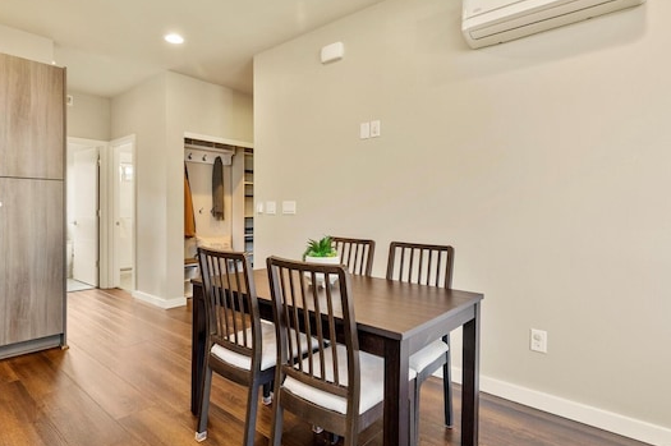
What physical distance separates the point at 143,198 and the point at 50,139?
1733 millimetres

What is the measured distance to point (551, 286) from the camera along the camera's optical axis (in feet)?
7.43

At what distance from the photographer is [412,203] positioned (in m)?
2.75

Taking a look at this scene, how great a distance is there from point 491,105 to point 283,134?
1.84m

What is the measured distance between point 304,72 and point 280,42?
445 mm

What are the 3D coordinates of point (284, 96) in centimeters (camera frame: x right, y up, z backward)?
(-48, 117, -354)

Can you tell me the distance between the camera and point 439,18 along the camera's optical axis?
2604 mm

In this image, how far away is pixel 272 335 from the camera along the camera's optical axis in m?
1.90

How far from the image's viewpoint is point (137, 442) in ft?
6.04

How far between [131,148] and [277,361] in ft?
14.6

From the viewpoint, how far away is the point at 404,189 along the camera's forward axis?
278 cm

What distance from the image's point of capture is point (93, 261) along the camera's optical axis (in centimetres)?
528

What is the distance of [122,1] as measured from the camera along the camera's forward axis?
2779mm

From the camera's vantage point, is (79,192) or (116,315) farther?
(79,192)

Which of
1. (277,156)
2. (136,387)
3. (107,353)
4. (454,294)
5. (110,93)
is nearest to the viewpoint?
(454,294)

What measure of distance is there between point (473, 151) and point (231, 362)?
1865 mm

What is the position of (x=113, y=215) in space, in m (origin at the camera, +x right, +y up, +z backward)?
(-3.03, 0.11, -5.13)

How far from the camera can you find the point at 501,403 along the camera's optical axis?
237cm

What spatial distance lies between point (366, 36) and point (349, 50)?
17 cm

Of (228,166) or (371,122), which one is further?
(228,166)

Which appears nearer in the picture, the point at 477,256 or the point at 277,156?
the point at 477,256

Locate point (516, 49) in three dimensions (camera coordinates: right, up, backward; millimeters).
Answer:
(1059, 1024, -2321)

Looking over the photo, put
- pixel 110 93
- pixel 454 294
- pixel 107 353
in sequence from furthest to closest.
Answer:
pixel 110 93
pixel 107 353
pixel 454 294
